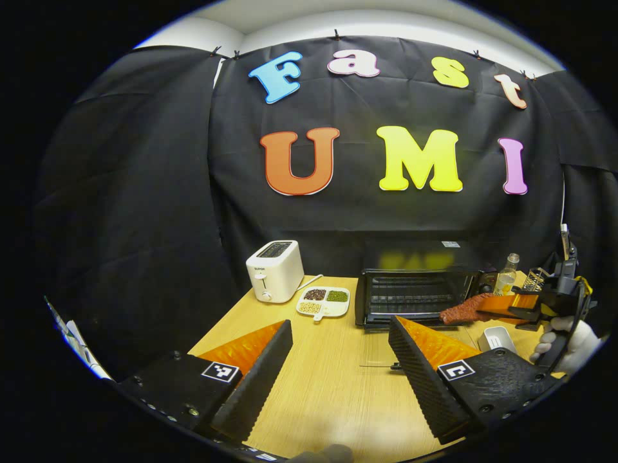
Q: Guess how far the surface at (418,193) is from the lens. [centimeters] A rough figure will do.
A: 72 cm
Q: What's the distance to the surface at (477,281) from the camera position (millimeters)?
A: 347 mm
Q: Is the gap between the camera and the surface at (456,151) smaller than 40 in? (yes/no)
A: yes
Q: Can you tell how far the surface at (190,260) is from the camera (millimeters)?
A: 751 mm
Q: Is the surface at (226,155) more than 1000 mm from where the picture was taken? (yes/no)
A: no
